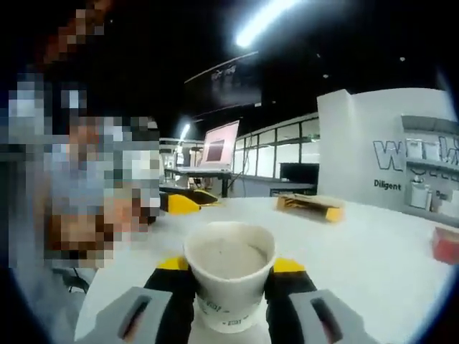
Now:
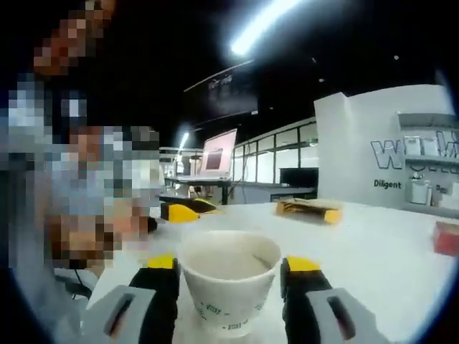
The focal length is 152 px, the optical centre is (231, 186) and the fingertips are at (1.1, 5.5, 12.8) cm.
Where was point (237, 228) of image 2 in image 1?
[238, 220]
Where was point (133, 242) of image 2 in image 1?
[133, 234]
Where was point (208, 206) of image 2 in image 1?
[209, 197]
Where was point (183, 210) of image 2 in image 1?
[183, 201]
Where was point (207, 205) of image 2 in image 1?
[208, 196]
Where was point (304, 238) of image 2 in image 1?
[305, 235]
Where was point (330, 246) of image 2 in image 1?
[332, 245]
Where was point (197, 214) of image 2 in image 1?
[198, 205]
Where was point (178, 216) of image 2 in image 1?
[178, 207]
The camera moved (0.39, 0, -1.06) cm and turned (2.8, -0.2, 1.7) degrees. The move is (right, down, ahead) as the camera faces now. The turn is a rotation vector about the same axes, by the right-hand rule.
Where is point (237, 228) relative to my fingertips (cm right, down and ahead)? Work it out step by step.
In image 1: (238, 220)
Lens distortion: small
Corrected for the turn = (238, 220) rotated by (-2.8, 0.2, -1.7) degrees = (240, 228)
Disparity in x = 240 − 237 = 3 px, too small to triangulate
Depth by eye ≈ 38.4 cm
Right of the camera ≈ 1.7 cm
Down from the camera ≈ 10.8 cm
From the fingertips = (right, down, depth) − fingertips = (1.7, 10.8, 38.4) − (1.1, 5.5, 12.8) = (0.6, 5.3, 25.6) cm
Between the fingers? no
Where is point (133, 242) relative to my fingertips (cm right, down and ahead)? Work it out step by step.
In image 1: (133, 234)
Lens distortion: too large to triangulate
Depth by eye ≈ 24.0 cm
Right of the camera ≈ -19.2 cm
Down from the camera ≈ 11.1 cm
From the fingertips = (right, down, depth) − fingertips = (-19.2, 11.1, 24.0) − (1.1, 5.5, 12.8) = (-20.3, 5.6, 11.2) cm
Between the fingers? no
